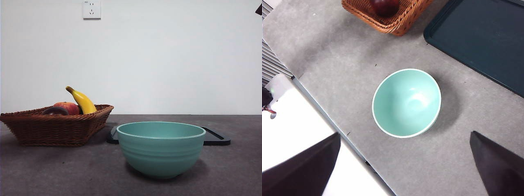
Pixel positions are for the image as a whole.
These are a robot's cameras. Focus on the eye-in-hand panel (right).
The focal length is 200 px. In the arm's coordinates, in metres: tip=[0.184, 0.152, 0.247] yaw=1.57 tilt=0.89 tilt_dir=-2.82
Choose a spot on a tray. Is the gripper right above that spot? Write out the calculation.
Tray: at (489, 38)
Where the gripper would land: (455, 168)
Offset right in the picture ≈ 0.087 m
Offset up in the picture ≈ 0.226 m
Picture right, in the arm's axes = (cos(yaw), sin(yaw)) = (cos(1.57), sin(1.57)) = (0.001, 1.000)
Picture up, in the arm's axes = (-sin(yaw), cos(yaw)) = (-1.000, 0.001)
Move = offset right * picture right + offset up * picture up = 0.087 * (0.001, 1.000) + 0.226 * (-1.000, 0.001) = (-0.226, 0.087) m
Target = tip + move = (0.184, 0.152) + (-0.226, 0.087) = (-0.042, 0.239) m
Distance to move = sqrt((-0.226)^2 + 0.087^2) = 0.242 m
Lined up (within 0.02 m)? 0.242 >= 0.02, so no
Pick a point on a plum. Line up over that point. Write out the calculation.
Plum: at (384, 0)
Where the gripper would land: (455, 168)
Offset right in the picture ≈ -0.111 m
Offset up in the picture ≈ 0.343 m
Picture right, in the arm's axes = (cos(yaw), sin(yaw)) = (cos(1.57), sin(1.57)) = (0.001, 1.000)
Picture up, in the arm's axes = (-sin(yaw), cos(yaw)) = (-1.000, 0.001)
Move = offset right * picture right + offset up * picture up = -0.111 * (0.001, 1.000) + 0.343 * (-1.000, 0.001) = (-0.343, -0.111) m
Target = tip + move = (0.184, 0.152) + (-0.343, -0.111) = (-0.159, 0.041) m
Distance to move = sqrt((-0.343)^2 + (-0.111)^2) = 0.361 m
Lined up before the move (within 0.02 m)? 0.361 >= 0.02, so no
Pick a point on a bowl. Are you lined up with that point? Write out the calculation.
Bowl: at (407, 102)
Where the gripper would land: (455, 168)
Offset right in the picture ≈ -0.077 m
Offset up in the picture ≈ 0.118 m
Picture right, in the arm's axes = (cos(yaw), sin(yaw)) = (cos(1.57), sin(1.57)) = (0.001, 1.000)
Picture up, in the arm's axes = (-sin(yaw), cos(yaw)) = (-1.000, 0.001)
Move = offset right * picture right + offset up * picture up = -0.077 * (0.001, 1.000) + 0.118 * (-1.000, 0.001) = (-0.118, -0.077) m
Target = tip + move = (0.184, 0.152) + (-0.118, -0.077) = (0.066, 0.075) m
Distance to move = sqrt((-0.118)^2 + (-0.077)^2) = 0.141 m
Lined up (within 0.02 m)? 0.141 >= 0.02, so no
